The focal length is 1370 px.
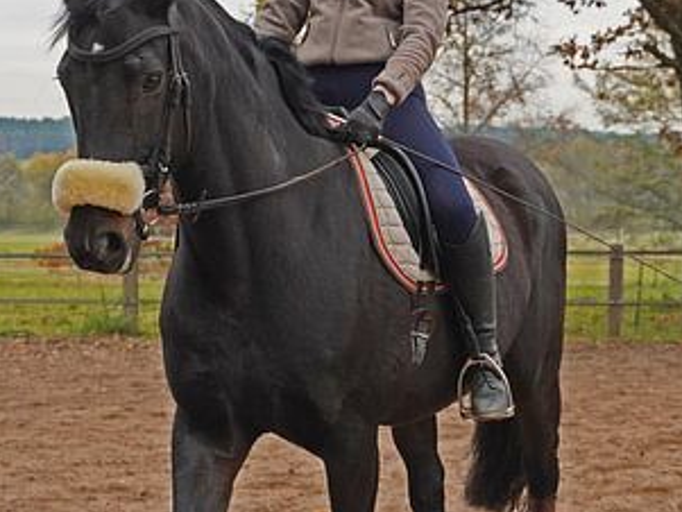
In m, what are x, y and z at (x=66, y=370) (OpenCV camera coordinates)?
(-2.80, 1.17, 13.89)

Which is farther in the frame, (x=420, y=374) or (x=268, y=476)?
(x=268, y=476)

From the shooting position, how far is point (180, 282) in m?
4.13

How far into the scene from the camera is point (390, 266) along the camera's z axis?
4371mm

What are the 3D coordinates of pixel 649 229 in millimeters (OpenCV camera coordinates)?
(6719, -574, 30573)

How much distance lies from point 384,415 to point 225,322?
73 cm

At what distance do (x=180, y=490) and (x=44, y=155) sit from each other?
26424 mm

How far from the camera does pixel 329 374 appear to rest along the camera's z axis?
4115 millimetres

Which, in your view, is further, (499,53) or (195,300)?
(499,53)

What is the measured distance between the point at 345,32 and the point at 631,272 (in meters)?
21.9

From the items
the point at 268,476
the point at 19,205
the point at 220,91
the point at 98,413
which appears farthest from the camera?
the point at 19,205

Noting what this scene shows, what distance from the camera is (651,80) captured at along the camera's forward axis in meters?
25.8

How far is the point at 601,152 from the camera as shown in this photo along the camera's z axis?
31.9m

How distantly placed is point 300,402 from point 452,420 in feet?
24.7

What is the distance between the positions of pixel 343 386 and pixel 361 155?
79 cm

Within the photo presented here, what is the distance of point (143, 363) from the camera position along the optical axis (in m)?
14.5

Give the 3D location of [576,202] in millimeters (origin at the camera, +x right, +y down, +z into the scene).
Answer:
(5490, -1250, 32570)

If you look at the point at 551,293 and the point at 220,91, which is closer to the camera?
the point at 220,91

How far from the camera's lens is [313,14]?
469 cm

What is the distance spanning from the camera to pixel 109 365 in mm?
14290

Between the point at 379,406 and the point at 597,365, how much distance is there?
34.9 feet

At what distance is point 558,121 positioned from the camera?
28.7m

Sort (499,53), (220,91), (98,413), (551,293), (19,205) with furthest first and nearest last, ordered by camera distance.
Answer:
(19,205) → (499,53) → (98,413) → (551,293) → (220,91)
